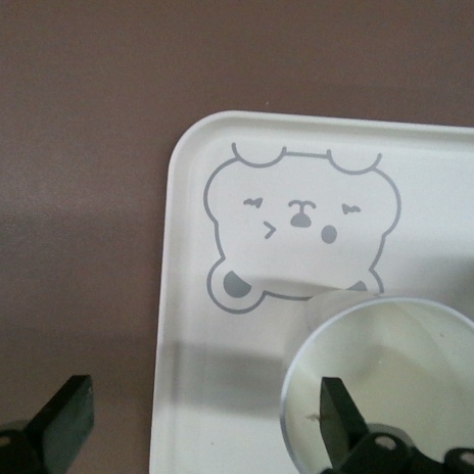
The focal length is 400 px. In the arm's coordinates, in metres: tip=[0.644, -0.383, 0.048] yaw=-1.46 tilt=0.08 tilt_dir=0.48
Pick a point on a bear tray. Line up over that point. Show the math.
Bear tray: pixel (198, 307)
Where the gripper would land: (214, 363)
Gap right in the image: about -0.008 m
Gap up in the image: about 0.030 m
Image right, in the arm's axes = (cos(yaw), sin(yaw)) = (cos(-1.46), sin(-1.46)) = (0.111, -0.994)
Image up, in the arm's axes = (-sin(yaw), cos(yaw)) = (0.994, 0.111)
Move = gap right * image right + gap up * image up = -0.008 * (0.111, -0.994) + 0.030 * (0.994, 0.111) = (0.029, 0.011) m
New position = tip + move = (0.644, -0.383) + (0.029, 0.011) = (0.673, -0.372) m
Length of the move = sqrt(0.029^2 + 0.011^2) = 0.031 m
Lined up already (within 0.02 m)? 0.031 >= 0.02, so no
